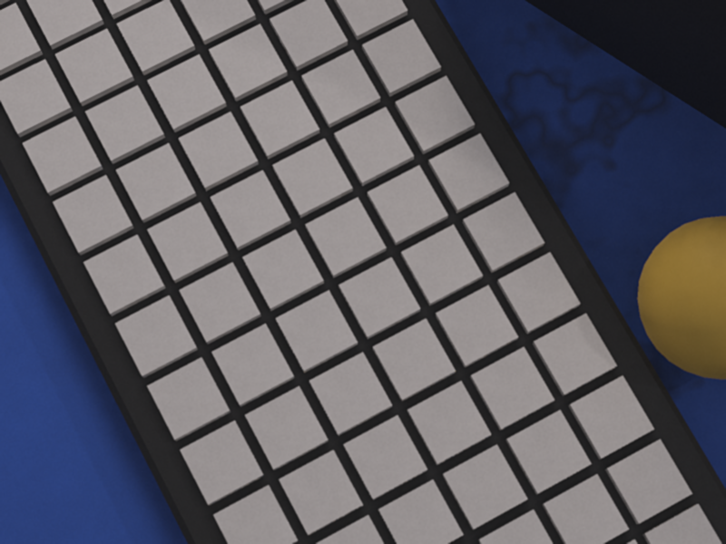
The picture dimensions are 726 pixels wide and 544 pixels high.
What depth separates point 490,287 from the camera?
395 mm

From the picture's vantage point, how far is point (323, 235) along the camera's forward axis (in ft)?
1.30

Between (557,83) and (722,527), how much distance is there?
0.13 m

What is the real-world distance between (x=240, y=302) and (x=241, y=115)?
0.05 metres

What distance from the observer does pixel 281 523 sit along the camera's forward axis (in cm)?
37.7

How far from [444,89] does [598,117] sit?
0.158 ft

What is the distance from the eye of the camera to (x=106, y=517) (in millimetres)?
395

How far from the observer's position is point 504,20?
42.7 centimetres

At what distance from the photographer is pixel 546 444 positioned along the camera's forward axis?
0.38m

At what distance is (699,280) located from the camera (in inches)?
14.49

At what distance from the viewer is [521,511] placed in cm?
38.1

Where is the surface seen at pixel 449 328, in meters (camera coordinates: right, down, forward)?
(0.023, 0.015, 0.389)

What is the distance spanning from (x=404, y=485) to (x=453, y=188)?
0.266ft

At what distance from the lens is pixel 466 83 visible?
0.41 m

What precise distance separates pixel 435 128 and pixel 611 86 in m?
0.06

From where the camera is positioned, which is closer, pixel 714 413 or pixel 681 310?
pixel 681 310

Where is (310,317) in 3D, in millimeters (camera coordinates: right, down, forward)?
(-14, 12, 390)

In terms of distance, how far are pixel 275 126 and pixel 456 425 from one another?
95 mm

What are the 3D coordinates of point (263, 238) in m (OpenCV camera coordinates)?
(-0.027, -0.009, 0.398)
